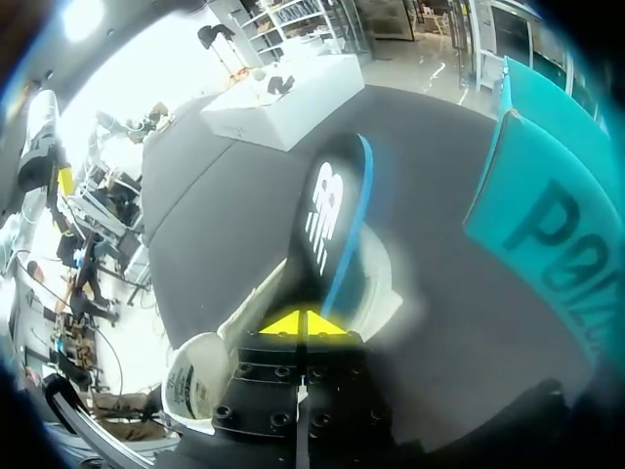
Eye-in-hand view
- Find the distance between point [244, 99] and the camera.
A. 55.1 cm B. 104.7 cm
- A.
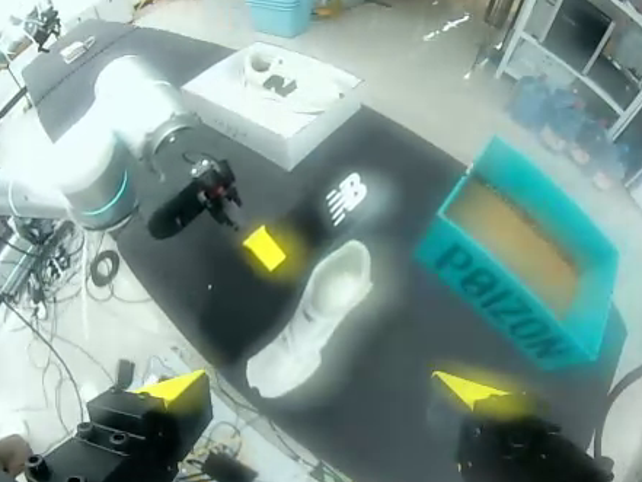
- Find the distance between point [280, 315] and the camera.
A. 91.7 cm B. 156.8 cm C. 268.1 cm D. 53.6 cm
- D.
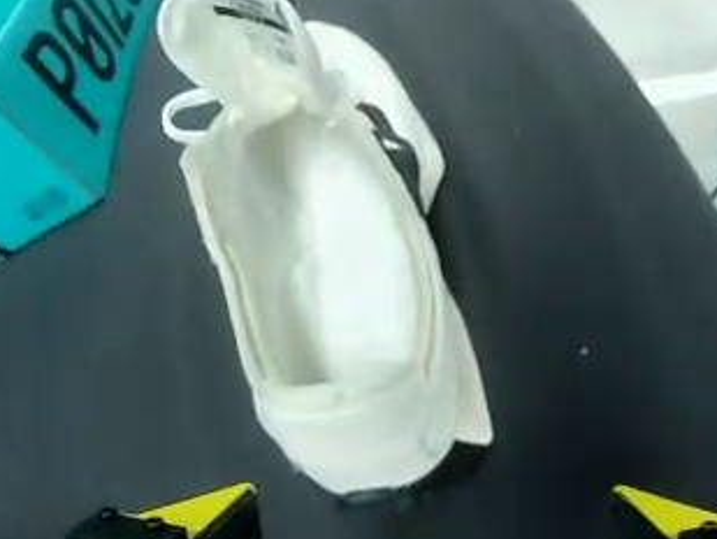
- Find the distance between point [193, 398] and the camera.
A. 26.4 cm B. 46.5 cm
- A.
